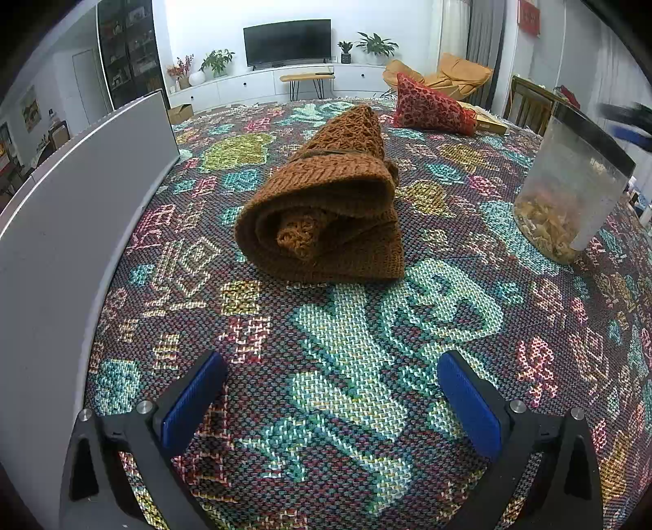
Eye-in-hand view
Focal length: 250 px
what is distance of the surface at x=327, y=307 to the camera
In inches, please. About 4.9 inches.
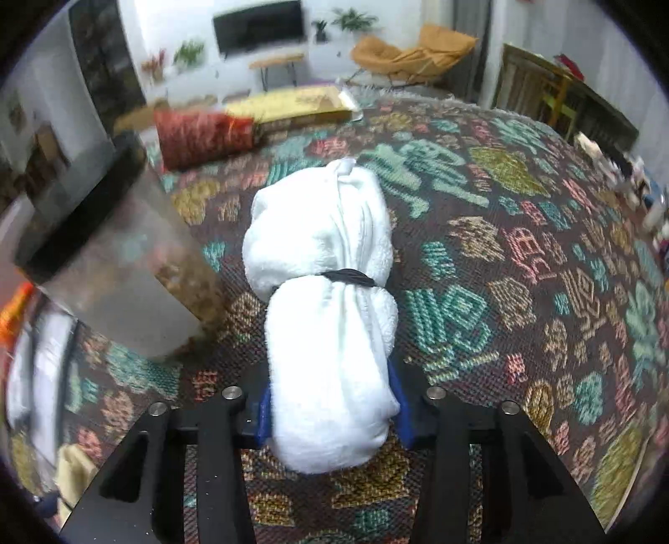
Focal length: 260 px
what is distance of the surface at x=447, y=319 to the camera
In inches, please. About 5.6 inches.
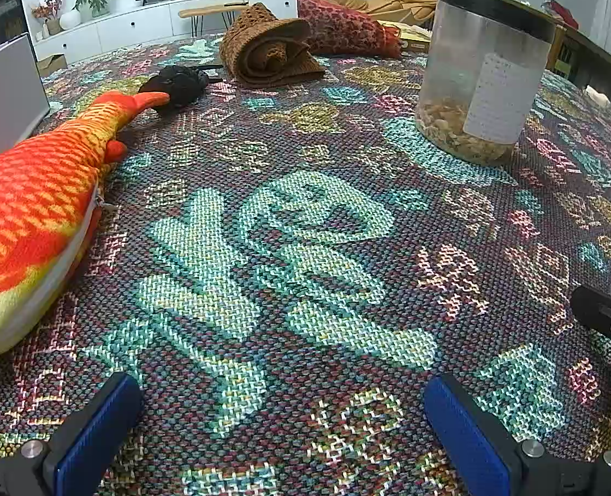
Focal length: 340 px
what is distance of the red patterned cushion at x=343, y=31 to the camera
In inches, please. About 12.5 inches.
